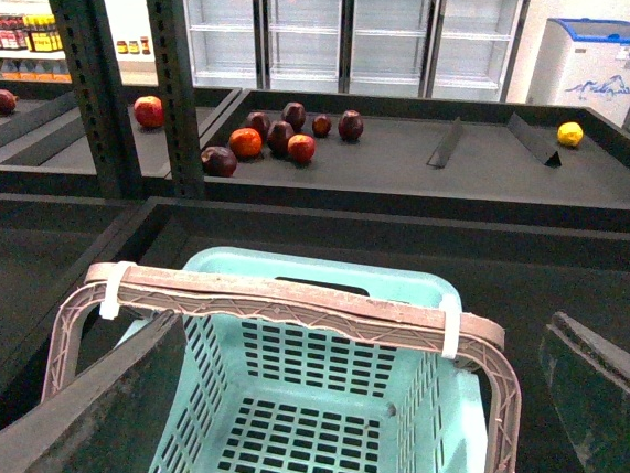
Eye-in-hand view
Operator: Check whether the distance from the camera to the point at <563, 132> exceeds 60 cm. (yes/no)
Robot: yes
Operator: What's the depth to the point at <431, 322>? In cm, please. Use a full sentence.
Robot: The point at <431, 322> lies at roughly 26.2 cm from the camera.
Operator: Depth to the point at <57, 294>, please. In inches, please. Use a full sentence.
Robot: The distance between the lens and the point at <57, 294> is 23.8 in.
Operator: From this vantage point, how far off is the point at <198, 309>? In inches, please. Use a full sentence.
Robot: The estimated depth of the point at <198, 309> from the camera is 11.0 in.
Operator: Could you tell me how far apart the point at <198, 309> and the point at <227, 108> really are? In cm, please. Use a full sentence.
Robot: The distance from the point at <198, 309> to the point at <227, 108> is 123.8 cm.
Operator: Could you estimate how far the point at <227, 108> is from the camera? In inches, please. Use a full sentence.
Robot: The point at <227, 108> appears at a camera distance of 55.6 in.
